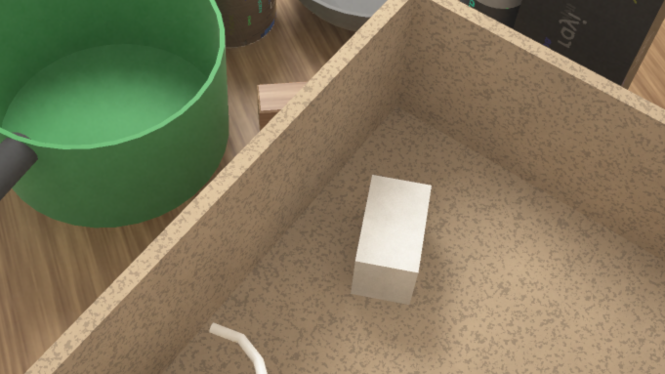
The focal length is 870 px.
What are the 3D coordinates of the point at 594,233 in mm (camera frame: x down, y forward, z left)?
(32, 597, -181)

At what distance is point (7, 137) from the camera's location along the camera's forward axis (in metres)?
0.510

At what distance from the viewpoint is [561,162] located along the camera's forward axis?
0.581 meters

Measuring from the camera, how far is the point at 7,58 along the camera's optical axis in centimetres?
61.4

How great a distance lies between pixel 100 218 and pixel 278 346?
14.8 centimetres

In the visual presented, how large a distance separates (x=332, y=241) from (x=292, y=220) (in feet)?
0.101

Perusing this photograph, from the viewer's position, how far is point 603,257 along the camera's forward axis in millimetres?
588

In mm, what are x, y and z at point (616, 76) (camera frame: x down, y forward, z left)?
(-75, 584, -192)

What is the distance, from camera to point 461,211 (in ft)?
1.977

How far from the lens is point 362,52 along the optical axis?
0.529 metres

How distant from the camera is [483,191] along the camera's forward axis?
2.009ft

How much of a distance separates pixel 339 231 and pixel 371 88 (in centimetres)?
9.9

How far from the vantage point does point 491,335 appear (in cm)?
55.3

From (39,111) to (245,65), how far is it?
0.155 metres

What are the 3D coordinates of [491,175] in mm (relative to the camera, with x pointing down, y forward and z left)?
(-8, 620, -114)

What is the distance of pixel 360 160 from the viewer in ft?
2.041
